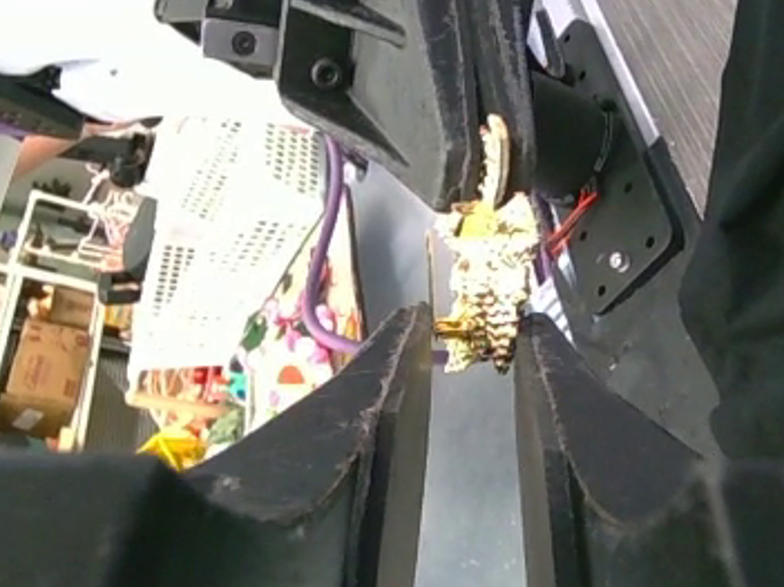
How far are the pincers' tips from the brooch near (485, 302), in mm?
9mm
